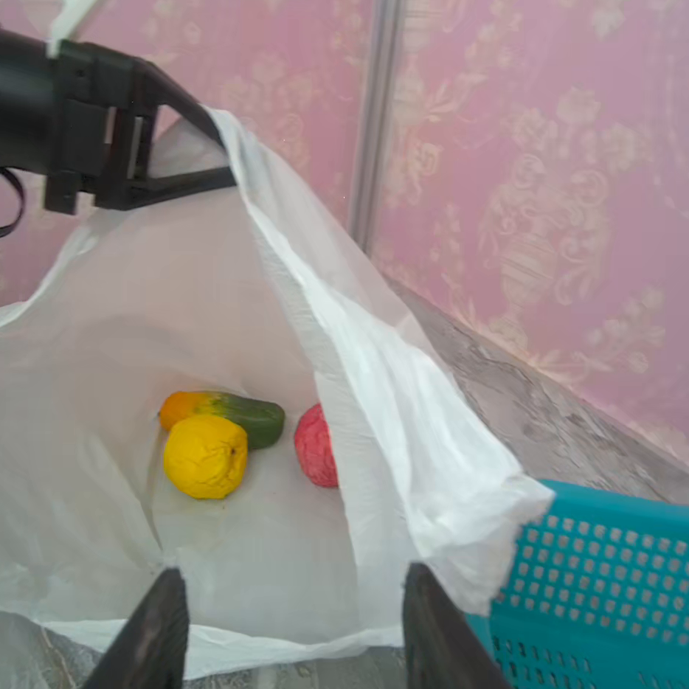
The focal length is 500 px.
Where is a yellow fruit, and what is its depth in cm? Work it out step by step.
Position in the image: (206, 447)
Edge pixels: (164, 450), (246, 463)
Size in the image = √((246 - 164)² + (463 - 450)²) = 83 px
Physical size ≈ 7.3 cm
Depth = focal length × physical size / size in the image = 500 × 7.3 / 83 = 44.0 cm
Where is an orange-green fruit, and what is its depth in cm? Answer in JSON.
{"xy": [260, 417], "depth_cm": 49.2}
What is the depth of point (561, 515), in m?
0.369
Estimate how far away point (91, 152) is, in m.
0.221
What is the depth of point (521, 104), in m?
0.657
